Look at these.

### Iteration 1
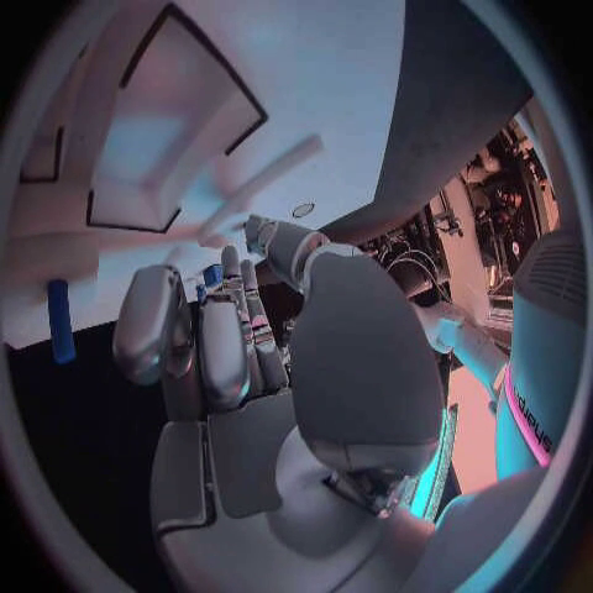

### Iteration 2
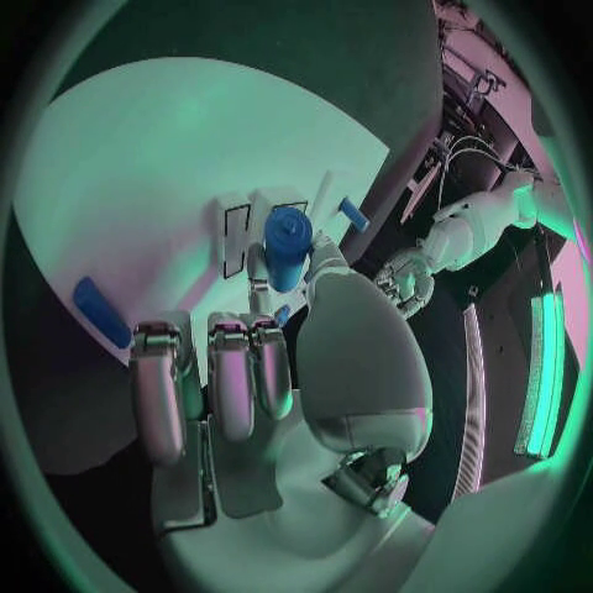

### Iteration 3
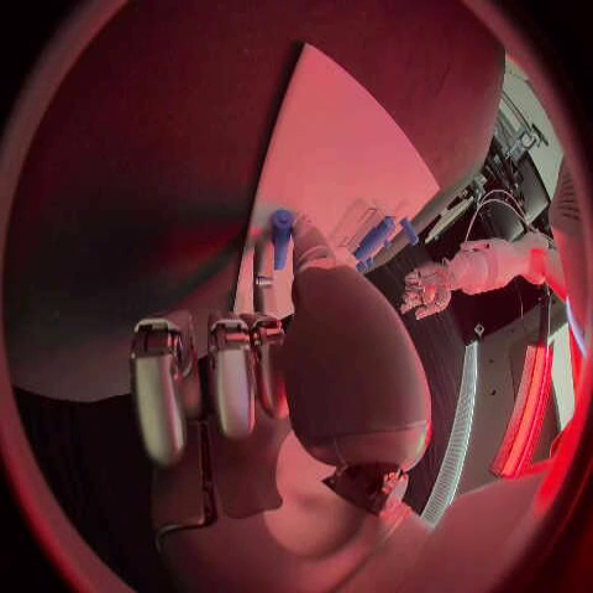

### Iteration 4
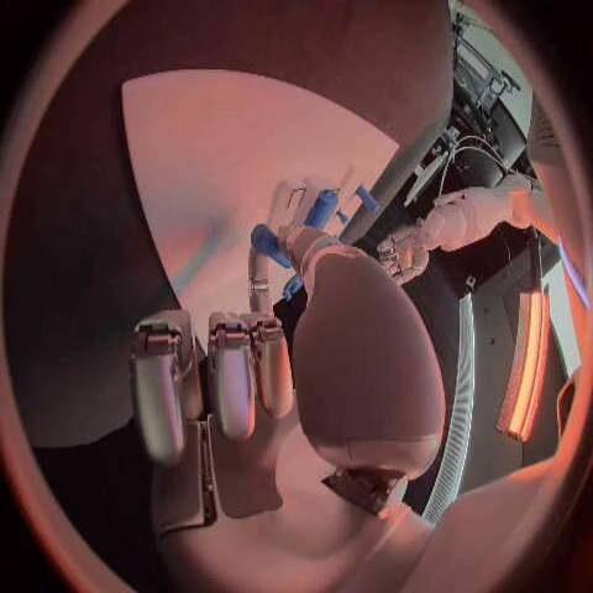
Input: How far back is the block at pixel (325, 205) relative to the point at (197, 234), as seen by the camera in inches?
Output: 2.0 in
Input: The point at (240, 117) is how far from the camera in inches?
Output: 3.0 in
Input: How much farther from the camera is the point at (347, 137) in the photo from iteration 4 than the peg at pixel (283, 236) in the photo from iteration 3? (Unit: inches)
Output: 1.1 in
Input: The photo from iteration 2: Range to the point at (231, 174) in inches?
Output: 3.7 in
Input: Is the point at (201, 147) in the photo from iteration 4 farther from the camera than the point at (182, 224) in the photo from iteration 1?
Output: nope
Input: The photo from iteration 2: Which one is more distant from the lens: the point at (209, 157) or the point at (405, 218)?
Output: the point at (405, 218)
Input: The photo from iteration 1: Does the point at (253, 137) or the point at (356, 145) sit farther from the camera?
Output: the point at (356, 145)
